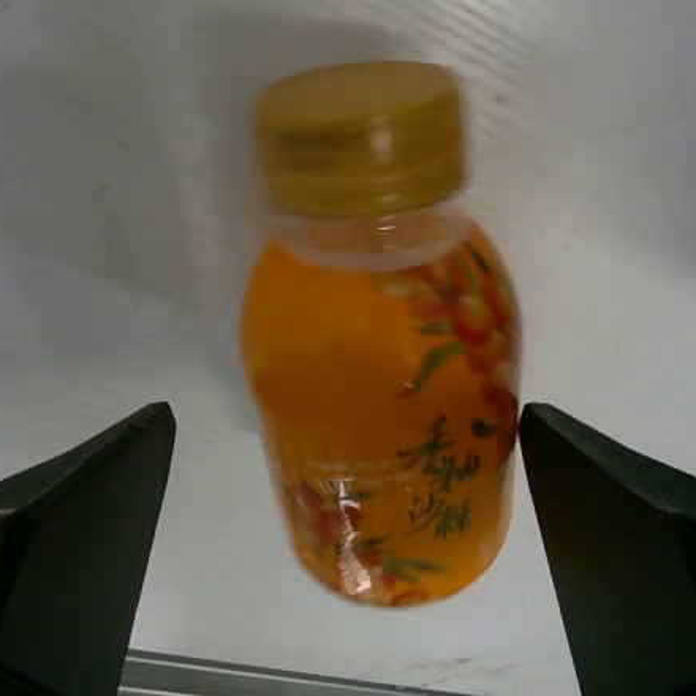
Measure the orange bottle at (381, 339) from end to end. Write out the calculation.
True size ≈ 11.4 cm
Edges: (381, 62), (381, 605)
Size in pixels = 605 - 62 = 543 px
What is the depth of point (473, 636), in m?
0.291
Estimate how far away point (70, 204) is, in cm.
14.7
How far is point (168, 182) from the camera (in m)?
0.147
